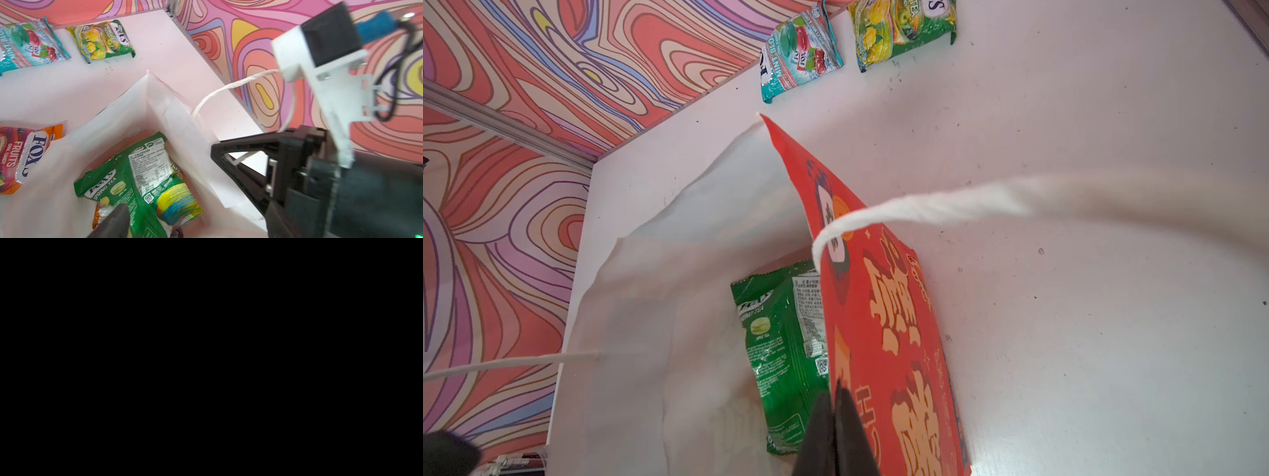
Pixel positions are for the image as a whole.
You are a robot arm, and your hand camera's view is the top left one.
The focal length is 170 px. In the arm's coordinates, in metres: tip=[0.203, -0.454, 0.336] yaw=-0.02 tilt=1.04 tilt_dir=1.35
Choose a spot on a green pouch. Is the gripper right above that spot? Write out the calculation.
Green pouch: pixel (144, 178)
Where the gripper would land: (152, 223)
Offset right in the picture ≈ -0.020 m
Offset up in the picture ≈ 0.053 m
Picture right, in the arm's axes = (cos(yaw), sin(yaw)) = (cos(-0.02), sin(-0.02)) = (1.000, -0.020)
Picture up, in the arm's axes = (-sin(yaw), cos(yaw)) = (0.020, 1.000)
Move = offset right × picture right + offset up × picture up = -0.020 × (1.000, -0.020) + 0.053 × (0.020, 1.000) = (-0.019, 0.053) m
Goal = tip + move = (0.203, -0.454) + (-0.019, 0.053) = (0.184, -0.401) m
Distance to move = √((-0.019)² + 0.053²) = 0.056 m
Lined up (within 0.02 m)? 0.056 ≥ 0.02, so no
